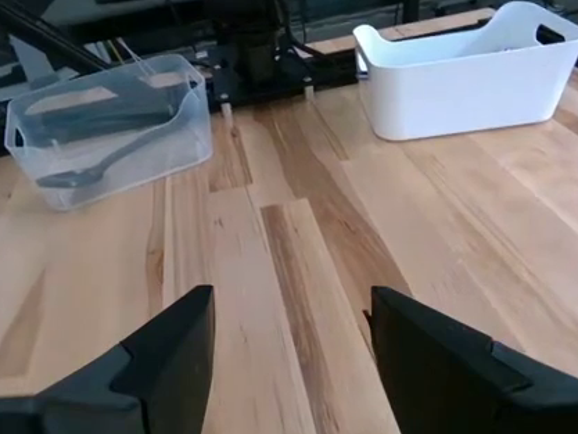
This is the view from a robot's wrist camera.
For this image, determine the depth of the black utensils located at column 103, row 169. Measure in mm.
That's 435 mm.
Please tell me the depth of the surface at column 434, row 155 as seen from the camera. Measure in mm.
Approximately 444 mm.
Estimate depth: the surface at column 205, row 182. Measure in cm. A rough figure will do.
The surface at column 205, row 182 sits about 45 cm away.
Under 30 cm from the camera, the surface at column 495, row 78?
No.
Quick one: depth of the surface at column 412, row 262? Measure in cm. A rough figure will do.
About 34 cm.
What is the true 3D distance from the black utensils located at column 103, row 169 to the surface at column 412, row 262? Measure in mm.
They're about 303 mm apart.
